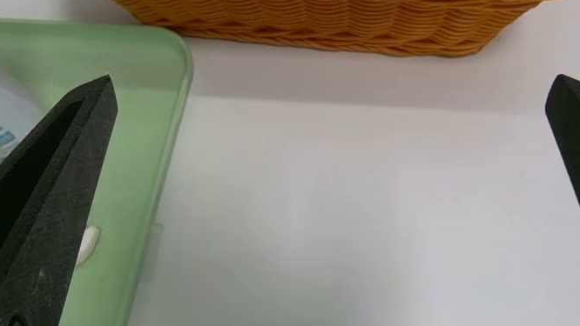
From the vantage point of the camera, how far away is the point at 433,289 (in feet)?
0.906

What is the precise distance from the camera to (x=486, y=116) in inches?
12.89

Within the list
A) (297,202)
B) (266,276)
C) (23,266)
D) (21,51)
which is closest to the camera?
(23,266)

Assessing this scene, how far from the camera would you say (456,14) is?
0.292m

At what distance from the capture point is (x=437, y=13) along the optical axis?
297mm

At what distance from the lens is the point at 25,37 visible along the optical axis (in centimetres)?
36.9

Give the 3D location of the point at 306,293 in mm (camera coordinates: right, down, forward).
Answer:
(8, 62, 278)

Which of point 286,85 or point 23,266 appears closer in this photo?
point 23,266

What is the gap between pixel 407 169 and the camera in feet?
1.020

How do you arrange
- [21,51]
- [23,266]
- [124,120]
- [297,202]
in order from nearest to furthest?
[23,266], [297,202], [124,120], [21,51]

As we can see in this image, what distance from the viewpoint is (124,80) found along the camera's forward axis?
1.142 feet

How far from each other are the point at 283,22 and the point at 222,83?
0.179 ft

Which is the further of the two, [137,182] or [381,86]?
[381,86]

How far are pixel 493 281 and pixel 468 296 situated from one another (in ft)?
0.049

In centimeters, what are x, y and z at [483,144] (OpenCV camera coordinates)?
(10.8, -1.1, 31.7)

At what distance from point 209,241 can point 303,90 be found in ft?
0.356

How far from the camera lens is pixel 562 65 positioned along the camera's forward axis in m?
0.344

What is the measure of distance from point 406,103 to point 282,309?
0.461 feet

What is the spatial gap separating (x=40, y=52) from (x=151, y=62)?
77 mm

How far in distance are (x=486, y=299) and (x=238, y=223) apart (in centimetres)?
12.6

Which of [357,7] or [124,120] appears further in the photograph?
[124,120]

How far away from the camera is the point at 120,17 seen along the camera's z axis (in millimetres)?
377

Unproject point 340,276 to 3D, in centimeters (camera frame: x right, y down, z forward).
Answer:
(2.5, 5.5, 28.2)
